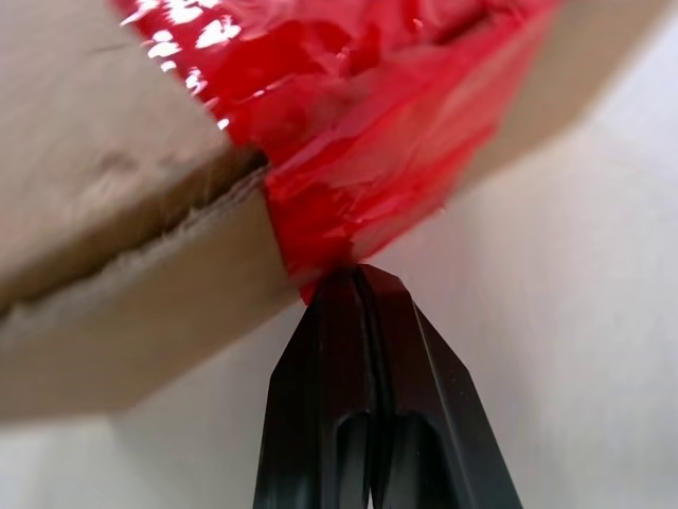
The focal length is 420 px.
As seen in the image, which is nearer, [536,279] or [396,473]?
[396,473]

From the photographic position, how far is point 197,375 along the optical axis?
9.9 centimetres

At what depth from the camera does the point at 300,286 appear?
86mm

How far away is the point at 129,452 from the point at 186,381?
2.2 centimetres

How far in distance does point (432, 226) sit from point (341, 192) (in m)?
0.04

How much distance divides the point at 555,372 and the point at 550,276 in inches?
0.88

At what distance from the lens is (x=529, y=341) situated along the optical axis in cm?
9.3

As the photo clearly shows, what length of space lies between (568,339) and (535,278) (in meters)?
0.01

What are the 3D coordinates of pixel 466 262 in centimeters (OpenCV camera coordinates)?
(3.2, 0.2, 10.1)

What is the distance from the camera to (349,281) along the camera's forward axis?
7.2cm

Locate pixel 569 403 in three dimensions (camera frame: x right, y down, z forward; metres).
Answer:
(0.049, 0.031, 0.087)

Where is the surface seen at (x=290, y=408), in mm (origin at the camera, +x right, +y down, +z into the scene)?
(-6, 22, 59)

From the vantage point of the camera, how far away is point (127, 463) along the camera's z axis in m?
0.10

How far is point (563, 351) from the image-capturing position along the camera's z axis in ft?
0.30

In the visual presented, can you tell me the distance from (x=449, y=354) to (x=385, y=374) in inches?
0.46

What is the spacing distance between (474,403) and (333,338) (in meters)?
0.02

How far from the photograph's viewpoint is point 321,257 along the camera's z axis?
0.08m

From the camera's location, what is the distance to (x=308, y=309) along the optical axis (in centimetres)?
6.8

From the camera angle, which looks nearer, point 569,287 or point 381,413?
point 381,413

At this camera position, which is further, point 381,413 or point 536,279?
point 536,279

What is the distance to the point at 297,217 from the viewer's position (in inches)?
2.53
